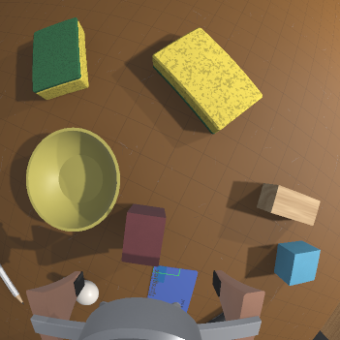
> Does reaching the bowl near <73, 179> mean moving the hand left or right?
left
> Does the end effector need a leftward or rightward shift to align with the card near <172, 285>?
right
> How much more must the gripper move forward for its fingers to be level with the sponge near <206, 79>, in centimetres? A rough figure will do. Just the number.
6
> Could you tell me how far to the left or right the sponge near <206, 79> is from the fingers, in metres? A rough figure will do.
right 0.06
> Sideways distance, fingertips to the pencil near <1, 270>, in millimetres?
left 214
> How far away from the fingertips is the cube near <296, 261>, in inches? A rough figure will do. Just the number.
7
